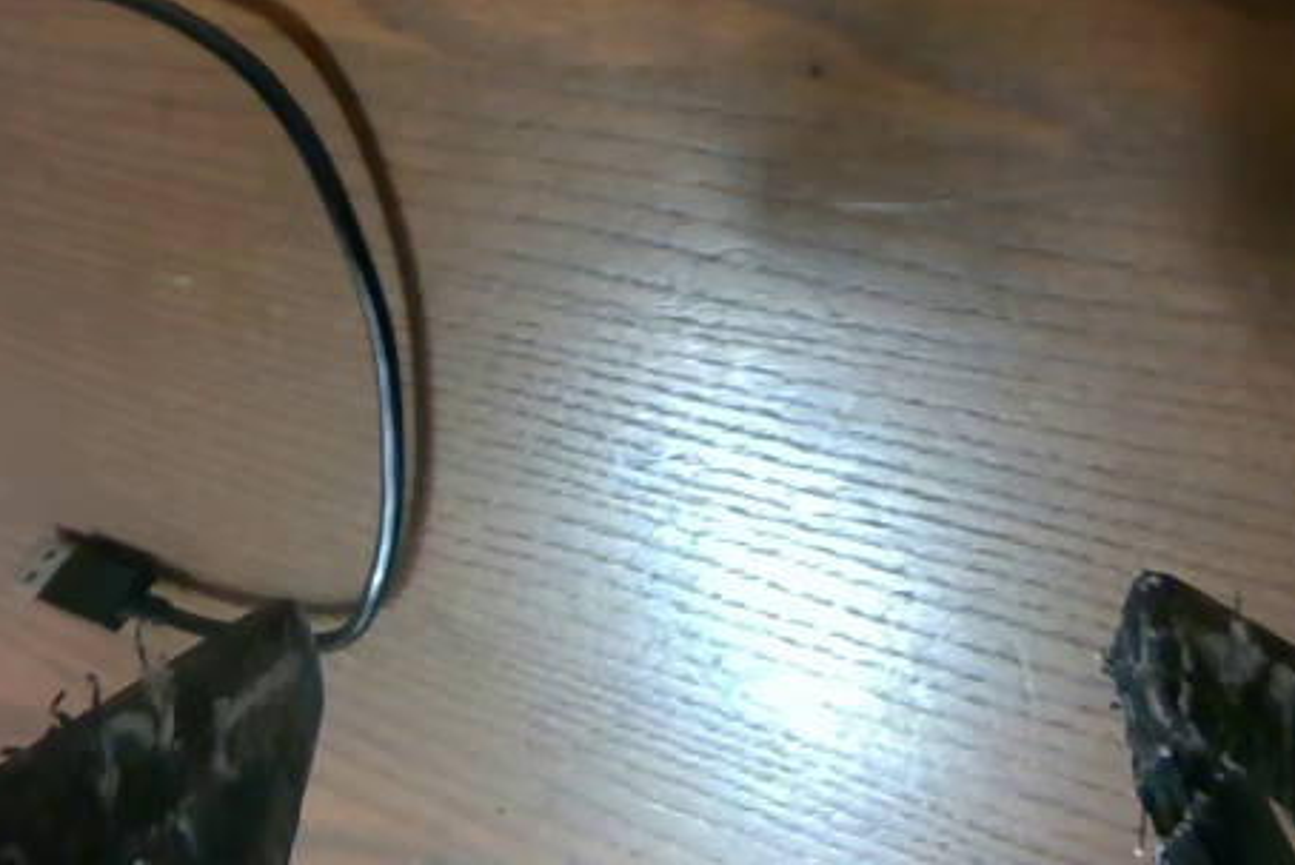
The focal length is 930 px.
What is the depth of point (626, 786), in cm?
19.0
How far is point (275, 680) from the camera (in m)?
0.09
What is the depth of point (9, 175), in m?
0.20
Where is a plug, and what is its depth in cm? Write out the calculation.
Location: (86, 575)
Opposite edges: (74, 615), (104, 538)
Span in pixels = √((104 − 74)² + (615 − 538)²) = 83 px
Real span ≈ 1.9 cm
Depth = focal length × real span ÷ span in pixels = 930 × 1.9 ÷ 83 = 21.3 cm
